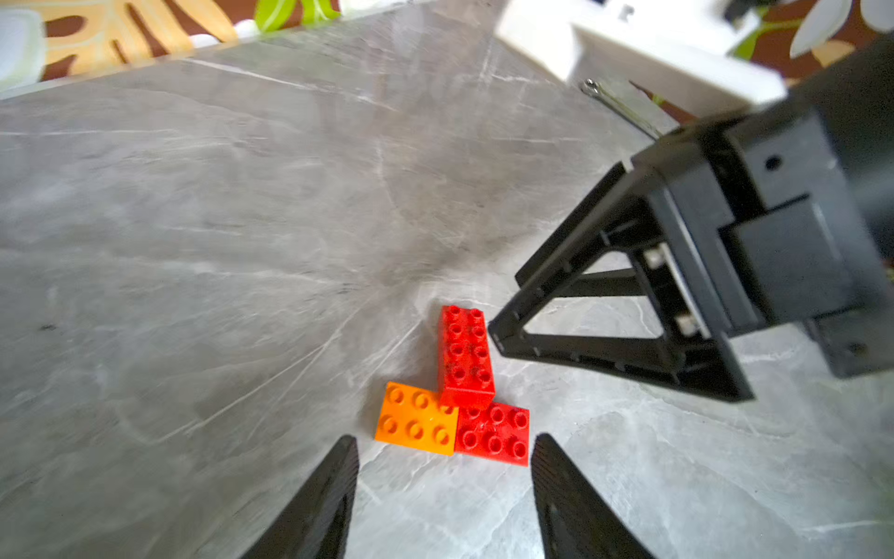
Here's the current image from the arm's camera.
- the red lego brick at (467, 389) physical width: 1.3 in
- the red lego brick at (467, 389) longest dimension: 2.5 in
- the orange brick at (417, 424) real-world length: 1.9 in
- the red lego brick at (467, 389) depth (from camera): 7.4 in
